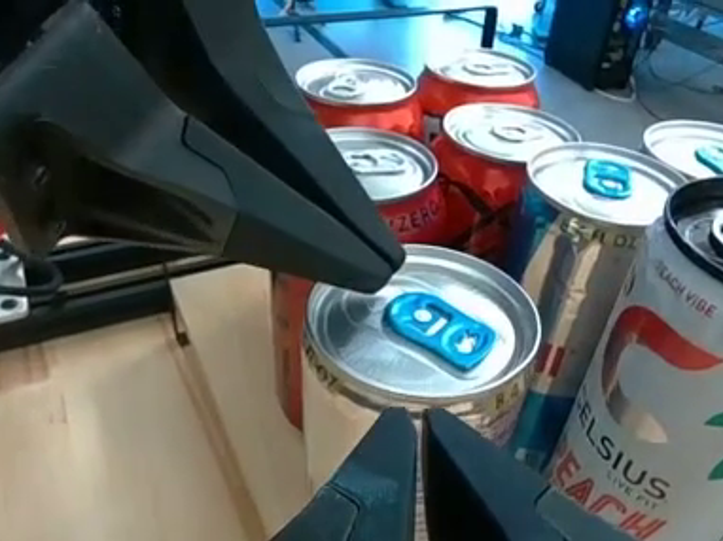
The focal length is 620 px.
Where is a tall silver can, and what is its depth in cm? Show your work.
Location: (419, 347)
Endpoints: (303, 379), (537, 326)
Apparent span = sqrt((537 - 303)**2 + (379 - 326)**2) = 240 px
Actual span ~ 5.3 cm
Distance = focal length * actual span / apparent span = 620 * 5.3 / 240 = 13.7 cm
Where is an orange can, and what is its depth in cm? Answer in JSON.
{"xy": [360, 91], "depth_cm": 26.4}
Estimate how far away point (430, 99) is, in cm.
28.4
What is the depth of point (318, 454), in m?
0.144
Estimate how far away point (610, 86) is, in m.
3.092
